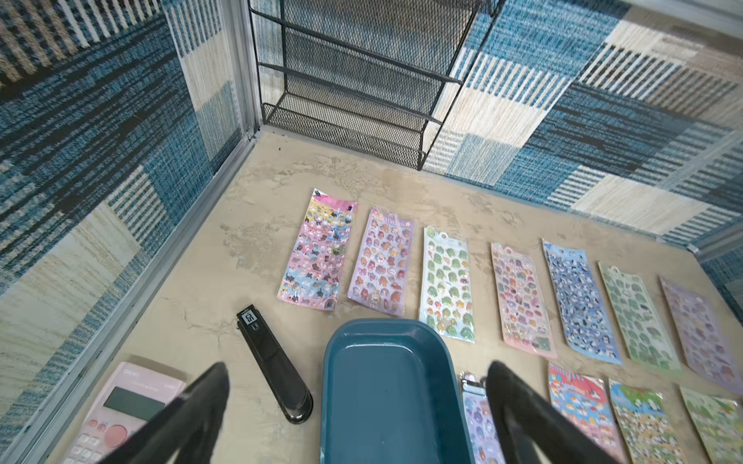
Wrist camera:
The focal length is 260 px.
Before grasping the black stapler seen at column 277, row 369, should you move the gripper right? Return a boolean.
false
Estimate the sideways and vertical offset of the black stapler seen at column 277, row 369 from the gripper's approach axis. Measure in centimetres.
left: 9.3 cm, down: 18.2 cm
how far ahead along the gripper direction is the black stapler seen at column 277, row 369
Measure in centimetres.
about 13.1 cm
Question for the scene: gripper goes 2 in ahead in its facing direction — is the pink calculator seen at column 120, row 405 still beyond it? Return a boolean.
true
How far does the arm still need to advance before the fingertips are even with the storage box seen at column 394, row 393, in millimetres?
about 158 mm
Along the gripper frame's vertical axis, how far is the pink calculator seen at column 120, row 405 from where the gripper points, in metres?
down: 0.212 m
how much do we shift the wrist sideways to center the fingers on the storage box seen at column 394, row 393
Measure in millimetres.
right: 48 mm
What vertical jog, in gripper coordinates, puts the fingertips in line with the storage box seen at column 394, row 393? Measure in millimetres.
down: 267 mm
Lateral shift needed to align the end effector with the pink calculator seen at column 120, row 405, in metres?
left: 0.267 m
